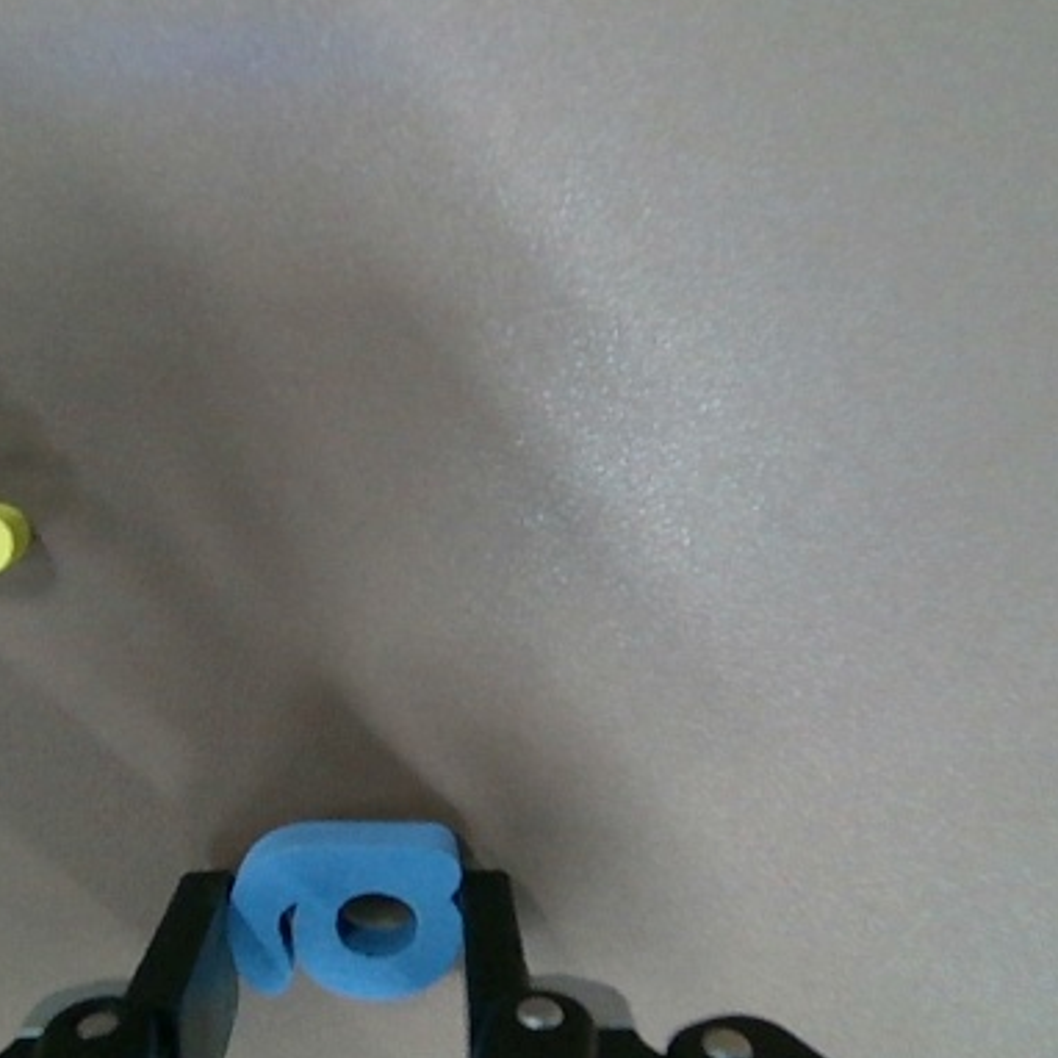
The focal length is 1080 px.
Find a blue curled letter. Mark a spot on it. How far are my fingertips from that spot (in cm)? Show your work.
Where the fingertips would meet: at (346, 926), depth ≈ 16.4 cm
Blue curled letter: at (294, 884), depth ≈ 14.8 cm
Ahead = object depth − fingertip depth = 14.8 − 16.4 = -1.6 cm
Right of the fingertips ≈ -0.6 cm
Down from the fingertips ≈ -1.1 cm
Total distance = √(ahead² + right² + down²) = √((-1.6)² + (-0.6)² + (-1.1)²) = 2.0 cm
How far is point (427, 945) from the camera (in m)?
0.151
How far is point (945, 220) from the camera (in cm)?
14.1
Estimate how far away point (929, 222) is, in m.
0.141
